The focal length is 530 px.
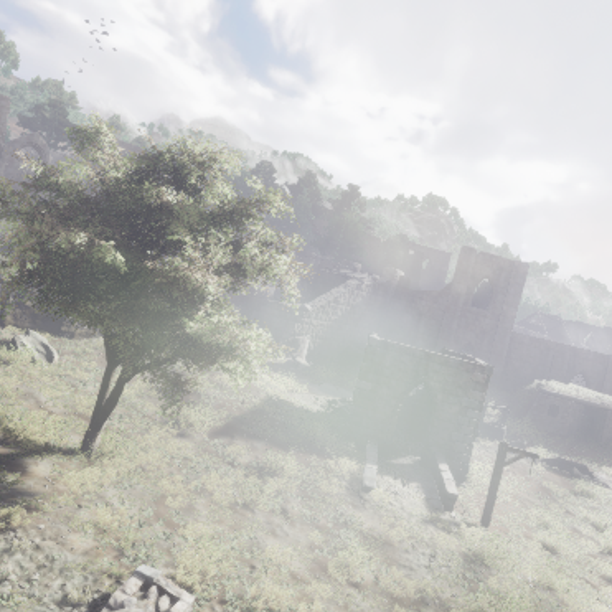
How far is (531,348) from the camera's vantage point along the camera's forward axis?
4306cm

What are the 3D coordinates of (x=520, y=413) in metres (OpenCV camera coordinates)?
(15.57, 7.81, 36.31)

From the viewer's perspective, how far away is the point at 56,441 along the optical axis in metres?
17.2

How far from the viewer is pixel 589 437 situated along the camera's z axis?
34.6 meters

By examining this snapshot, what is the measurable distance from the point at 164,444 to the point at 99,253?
8484mm

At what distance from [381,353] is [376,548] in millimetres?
10196

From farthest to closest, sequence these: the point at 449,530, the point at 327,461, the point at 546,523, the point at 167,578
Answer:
1. the point at 546,523
2. the point at 327,461
3. the point at 449,530
4. the point at 167,578

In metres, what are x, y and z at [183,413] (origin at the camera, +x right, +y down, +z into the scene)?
(-4.62, 4.26, 22.15)

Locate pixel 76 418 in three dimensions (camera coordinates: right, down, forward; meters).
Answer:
(-7.53, 3.80, 19.52)

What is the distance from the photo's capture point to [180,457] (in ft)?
61.2

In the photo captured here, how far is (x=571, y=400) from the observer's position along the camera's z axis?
114ft

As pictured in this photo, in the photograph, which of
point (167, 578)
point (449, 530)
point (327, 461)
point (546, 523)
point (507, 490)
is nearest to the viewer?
point (167, 578)

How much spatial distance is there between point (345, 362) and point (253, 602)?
2910 cm

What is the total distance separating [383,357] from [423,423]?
7381mm

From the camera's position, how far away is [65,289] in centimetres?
1575

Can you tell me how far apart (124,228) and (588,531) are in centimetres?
2287

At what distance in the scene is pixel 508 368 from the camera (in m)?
43.4

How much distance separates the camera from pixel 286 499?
17582 millimetres

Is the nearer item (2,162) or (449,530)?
(449,530)

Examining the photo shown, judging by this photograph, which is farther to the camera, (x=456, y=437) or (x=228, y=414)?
(x=456, y=437)

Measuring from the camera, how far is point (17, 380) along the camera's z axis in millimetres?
20330

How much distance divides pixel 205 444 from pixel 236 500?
3.77 m
